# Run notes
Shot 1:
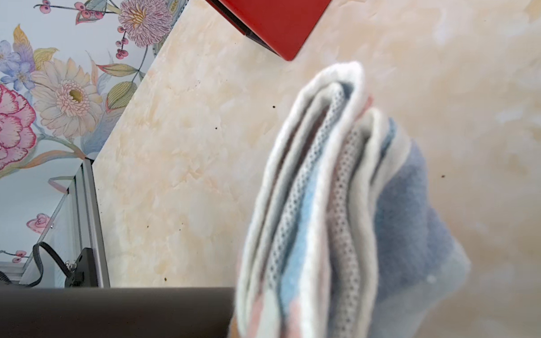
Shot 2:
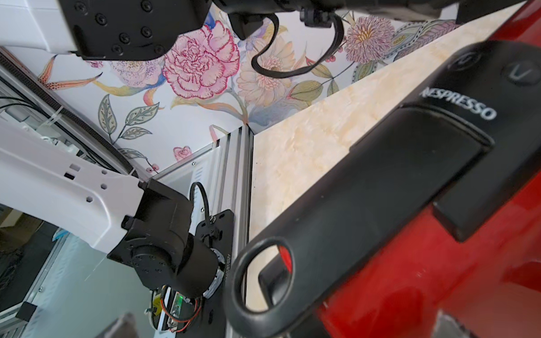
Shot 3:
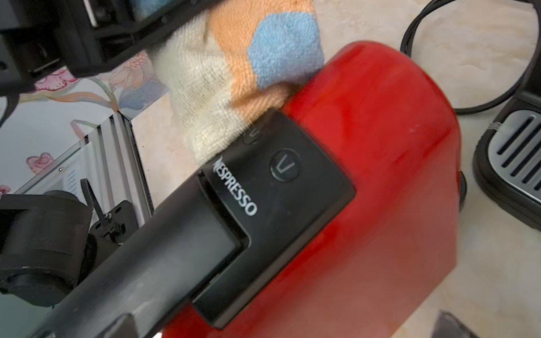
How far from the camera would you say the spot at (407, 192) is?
0.124 meters
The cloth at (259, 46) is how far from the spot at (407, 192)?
0.085 meters
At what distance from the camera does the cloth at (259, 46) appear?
0.128 meters
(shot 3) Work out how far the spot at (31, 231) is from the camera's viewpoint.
0.273 meters
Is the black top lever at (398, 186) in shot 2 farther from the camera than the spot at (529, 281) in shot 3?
no
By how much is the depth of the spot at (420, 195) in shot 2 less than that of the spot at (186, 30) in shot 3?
0.033 meters
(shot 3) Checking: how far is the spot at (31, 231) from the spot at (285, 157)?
0.271 meters
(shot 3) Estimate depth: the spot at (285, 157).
0.118 meters
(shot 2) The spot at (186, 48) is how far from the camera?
0.557 meters
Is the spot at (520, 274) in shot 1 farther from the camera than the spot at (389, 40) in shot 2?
no
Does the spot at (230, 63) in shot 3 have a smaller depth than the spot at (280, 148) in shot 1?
no
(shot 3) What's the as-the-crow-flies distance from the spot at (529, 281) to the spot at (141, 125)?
0.555 meters
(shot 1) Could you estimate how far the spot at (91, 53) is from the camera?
0.542 meters
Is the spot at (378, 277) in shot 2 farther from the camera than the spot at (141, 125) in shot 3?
no
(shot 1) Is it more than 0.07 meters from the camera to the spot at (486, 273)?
yes
